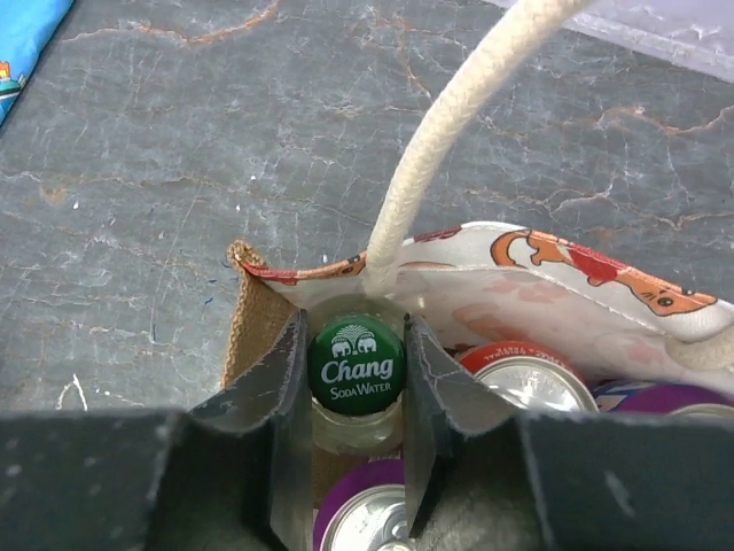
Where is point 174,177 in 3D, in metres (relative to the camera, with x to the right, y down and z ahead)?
(-0.138, -0.072, 0.320)

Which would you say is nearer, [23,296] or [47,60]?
[23,296]

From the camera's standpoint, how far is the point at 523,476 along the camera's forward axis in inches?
1.68

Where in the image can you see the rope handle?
(447, 138)

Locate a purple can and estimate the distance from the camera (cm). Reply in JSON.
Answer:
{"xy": [365, 522], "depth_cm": 15.9}

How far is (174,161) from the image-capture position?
0.323 meters

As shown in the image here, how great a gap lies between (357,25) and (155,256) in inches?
8.79

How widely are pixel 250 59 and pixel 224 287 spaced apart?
174 mm

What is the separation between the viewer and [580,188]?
0.960 feet

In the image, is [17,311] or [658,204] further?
[17,311]

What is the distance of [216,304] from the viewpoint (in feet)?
0.982

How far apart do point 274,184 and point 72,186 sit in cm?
15.3

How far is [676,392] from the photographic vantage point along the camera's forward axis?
6.48 inches

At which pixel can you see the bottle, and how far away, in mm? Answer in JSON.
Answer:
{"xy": [356, 367], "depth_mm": 117}

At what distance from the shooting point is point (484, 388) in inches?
3.45

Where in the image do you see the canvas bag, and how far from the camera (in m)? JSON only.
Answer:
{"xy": [255, 344], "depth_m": 0.146}

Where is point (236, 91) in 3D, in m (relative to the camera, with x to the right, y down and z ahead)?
(-0.096, -0.137, 0.329)

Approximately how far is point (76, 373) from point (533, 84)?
1.215 ft

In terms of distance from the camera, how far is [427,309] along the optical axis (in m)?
0.195

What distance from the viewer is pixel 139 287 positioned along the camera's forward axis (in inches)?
12.07

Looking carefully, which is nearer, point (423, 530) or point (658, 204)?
point (423, 530)

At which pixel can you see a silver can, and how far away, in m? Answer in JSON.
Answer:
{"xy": [528, 385], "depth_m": 0.162}
